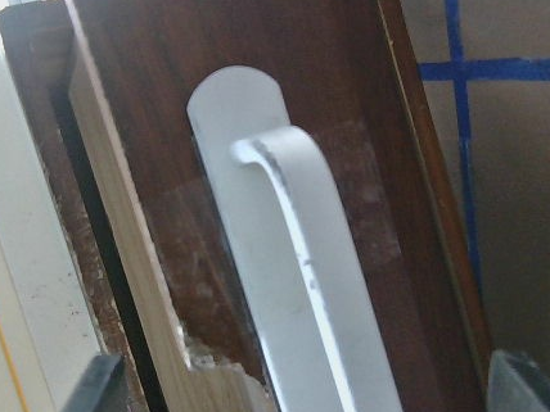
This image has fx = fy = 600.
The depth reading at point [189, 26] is 17.2 cm.
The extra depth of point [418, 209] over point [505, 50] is 5.7 cm.
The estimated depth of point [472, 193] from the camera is 32.5 cm.
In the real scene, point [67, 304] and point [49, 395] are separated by 4.2 cm, point to point.
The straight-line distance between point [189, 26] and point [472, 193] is 20.5 cm.
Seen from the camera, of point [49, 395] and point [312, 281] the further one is point [49, 395].
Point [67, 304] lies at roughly 27.5 cm from the camera.
